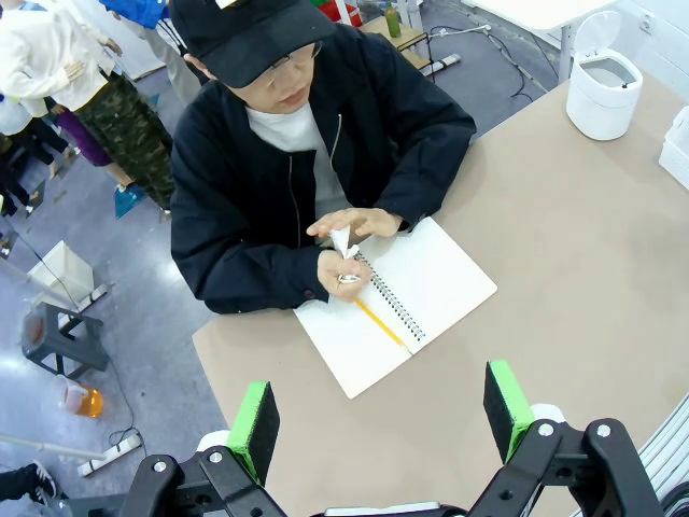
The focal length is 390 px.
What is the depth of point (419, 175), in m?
0.619
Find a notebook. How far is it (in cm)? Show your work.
Position in the image: (426, 284)
Edges: (319, 351), (457, 245)
Apparent size = sqrt((457 - 319)**2 + (351 - 245)**2) = 174 px
Physical size ~ 27.7 cm
Depth = focal length * physical size / apparent size = 390 * 27.7 / 174 = 62.1 cm
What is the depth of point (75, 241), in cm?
232.1
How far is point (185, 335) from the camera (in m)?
1.736
